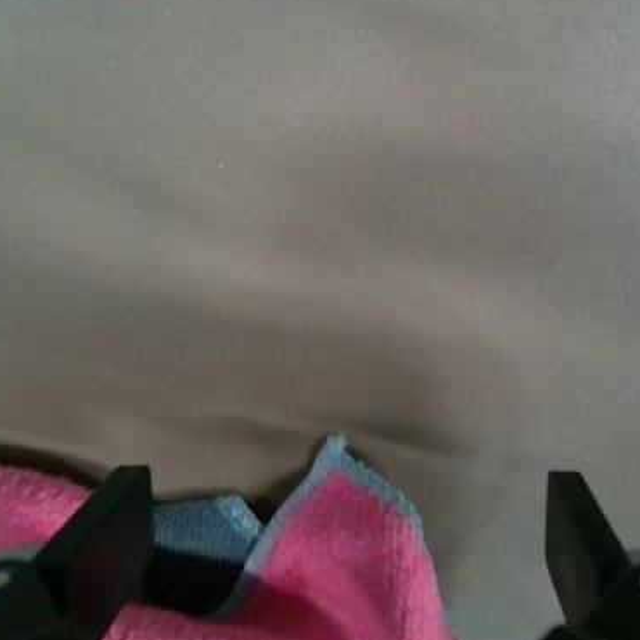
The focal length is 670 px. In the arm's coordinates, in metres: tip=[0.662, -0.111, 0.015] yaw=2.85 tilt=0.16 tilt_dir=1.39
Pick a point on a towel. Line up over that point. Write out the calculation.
Towel: pixel (332, 578)
Going straight down, the gripper lands at: (358, 437)
Error right in the image ≈ -0.006 m
Error up in the image ≈ -0.026 m
Image right, in the arm's axes = (cos(yaw), sin(yaw)) = (cos(2.85), sin(2.85)) = (-0.958, 0.287)
Image up, in the arm's axes = (-sin(yaw), cos(yaw)) = (-0.287, -0.958)
Move = error right × image right + error up × image up = -0.006 × (-0.958, 0.287) + (-0.026) × (-0.287, -0.958) = (0.013, 0.023) m
New position = tip + move = (0.662, -0.111) + (0.013, 0.023) = (0.675, -0.088) m
Length of the move = √(0.013² + 0.023²) = 0.026 m
Lined up already (within 0.02 m)? 0.026 ≥ 0.02, so no
